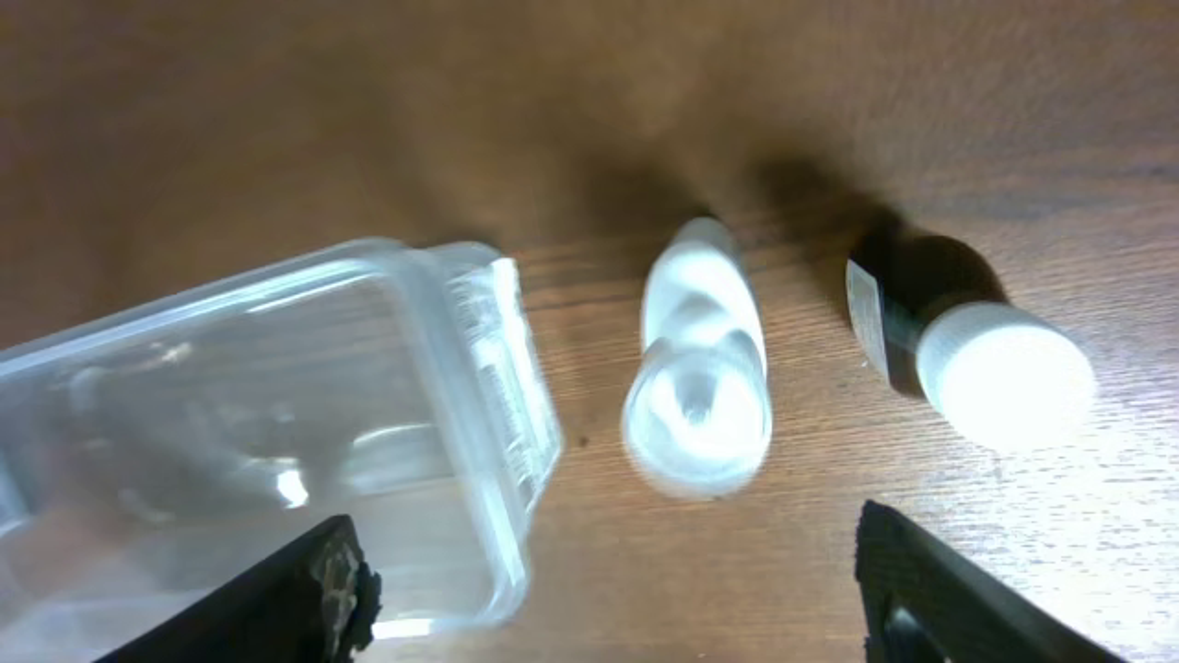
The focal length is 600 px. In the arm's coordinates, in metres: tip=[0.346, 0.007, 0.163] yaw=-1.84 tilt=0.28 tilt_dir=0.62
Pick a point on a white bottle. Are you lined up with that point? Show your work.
White bottle: at (697, 422)
Going straight down, the gripper lands at: (674, 313)
Gap right in the picture ≈ 0.016 m
Gap up in the picture ≈ -0.004 m
Picture right, in the arm's axes = (cos(yaw), sin(yaw)) = (cos(-1.84), sin(-1.84)) = (-0.266, -0.964)
Picture up, in the arm's axes = (-sin(yaw), cos(yaw)) = (0.964, -0.266)
Move = gap right × picture right + gap up × picture up = 0.016 × (-0.266, -0.964) + (-0.004) × (0.964, -0.266) = (-0.008, -0.014) m
Target = tip + move = (0.346, 0.007) + (-0.008, -0.014) = (0.338, -0.007) m
Length of the move = √((-0.008)² + (-0.014)²) = 0.016 m
Lined up (within 0.02 m)? 0.016 < 0.02, so yes
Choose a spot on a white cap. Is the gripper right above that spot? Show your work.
White cap: at (1004, 371)
Going straight down, the gripper lands at: (674, 313)
Gap right in the picture ≈ 0.080 m
Gap up in the picture ≈ 0.017 m (measured in the arm's xy plane; from this camera angle, the point appears below the landing spot)
Picture right, in the arm's axes = (cos(yaw), sin(yaw)) = (cos(-1.84), sin(-1.84)) = (-0.266, -0.964)
Picture up, in the arm's axes = (-sin(yaw), cos(yaw)) = (0.964, -0.266)
Move = gap right × picture right + gap up × picture up = 0.080 × (-0.266, -0.964) + 0.017 × (0.964, -0.266) = (-0.005, -0.082) m
Target = tip + move = (0.346, 0.007) + (-0.005, -0.082) = (0.341, -0.075) m
Length of the move = √((-0.005)² + (-0.082)²) = 0.082 m
Lined up (within 0.02 m)? 0.082 ≥ 0.02, so no
